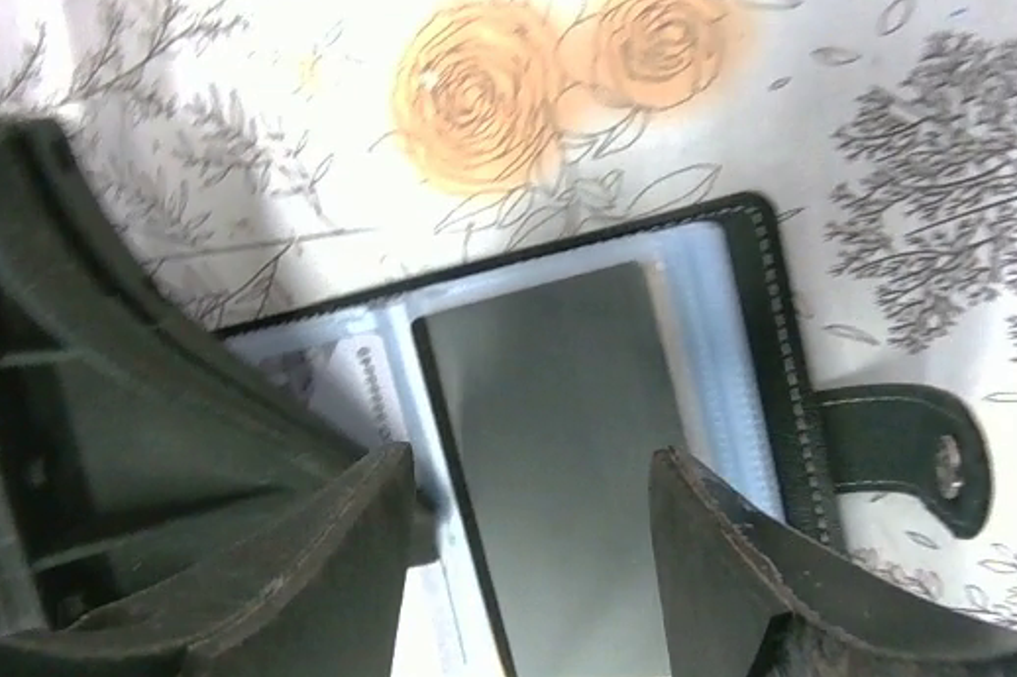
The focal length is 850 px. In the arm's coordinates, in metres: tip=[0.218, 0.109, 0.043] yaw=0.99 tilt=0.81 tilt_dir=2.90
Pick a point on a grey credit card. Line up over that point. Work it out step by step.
Grey credit card: at (546, 365)
Going straight down, the gripper lands at: (592, 422)
Error right in the image: about -0.010 m
Error up in the image: about 0.012 m
Image right, in the arm's axes = (cos(yaw), sin(yaw)) = (cos(0.99), sin(0.99)) = (0.549, 0.836)
Image up, in the arm's axes = (-sin(yaw), cos(yaw)) = (-0.836, 0.549)
Move = error right * image right + error up * image up = -0.010 * (0.549, 0.836) + 0.012 * (-0.836, 0.549) = (-0.016, -0.002) m
Goal = tip + move = (0.218, 0.109) + (-0.016, -0.002) = (0.202, 0.107) m
Length of the move = sqrt((-0.016)^2 + (-0.002)^2) = 0.016 m
Lined up to begin with (within 0.02 m)? 0.016 < 0.02, so yes
